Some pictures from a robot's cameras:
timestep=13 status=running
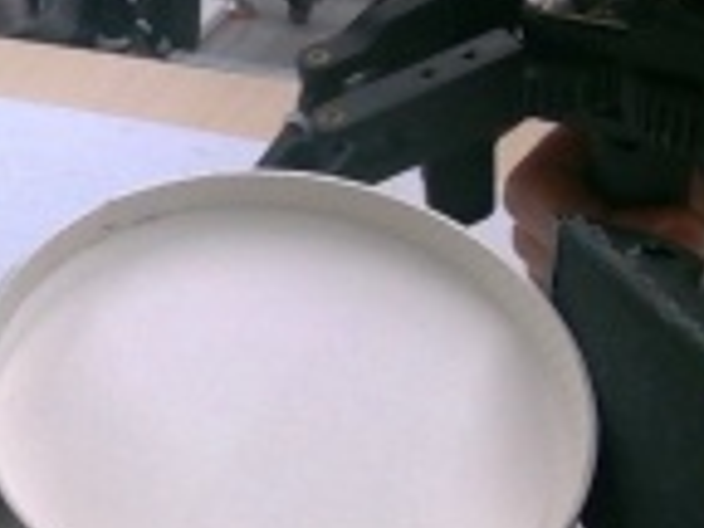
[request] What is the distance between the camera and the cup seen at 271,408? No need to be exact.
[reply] 8cm
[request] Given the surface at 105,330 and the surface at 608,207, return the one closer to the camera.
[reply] the surface at 105,330
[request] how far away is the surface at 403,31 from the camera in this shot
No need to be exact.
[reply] 23cm
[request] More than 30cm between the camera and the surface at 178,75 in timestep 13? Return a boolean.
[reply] true
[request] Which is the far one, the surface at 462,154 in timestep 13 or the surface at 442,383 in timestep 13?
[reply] the surface at 462,154 in timestep 13
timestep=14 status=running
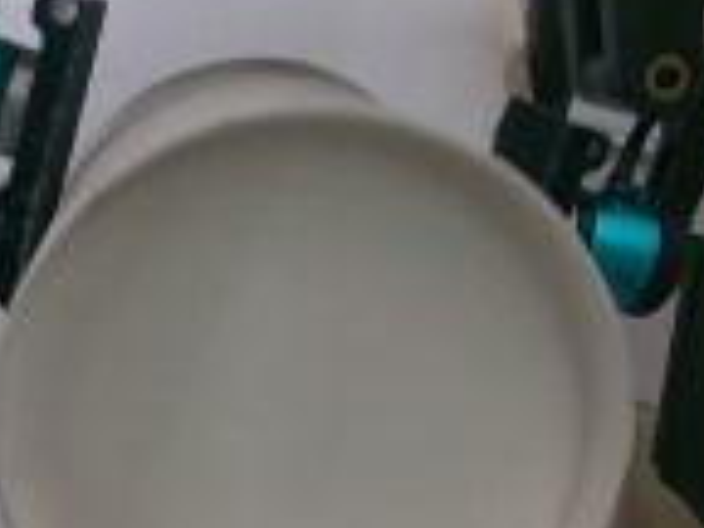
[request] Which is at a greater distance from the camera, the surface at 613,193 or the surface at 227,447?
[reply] the surface at 613,193
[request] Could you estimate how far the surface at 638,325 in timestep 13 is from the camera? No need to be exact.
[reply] 9cm
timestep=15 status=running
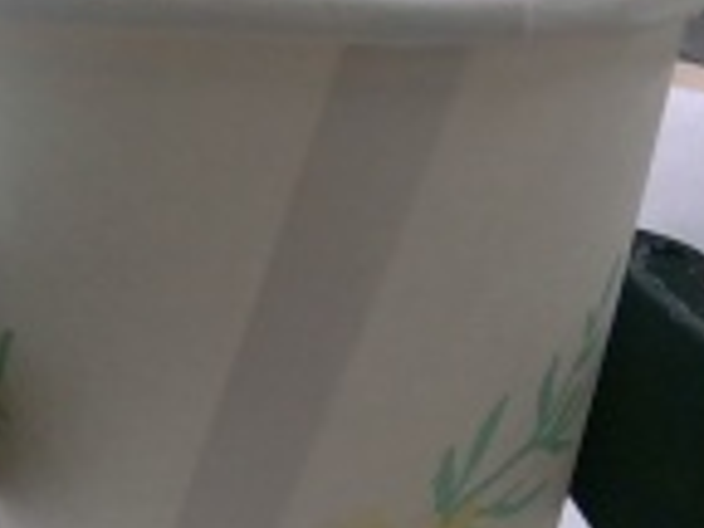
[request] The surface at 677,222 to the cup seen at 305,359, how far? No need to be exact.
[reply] 39cm
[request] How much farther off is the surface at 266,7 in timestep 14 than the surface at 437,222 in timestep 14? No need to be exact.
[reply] 28cm
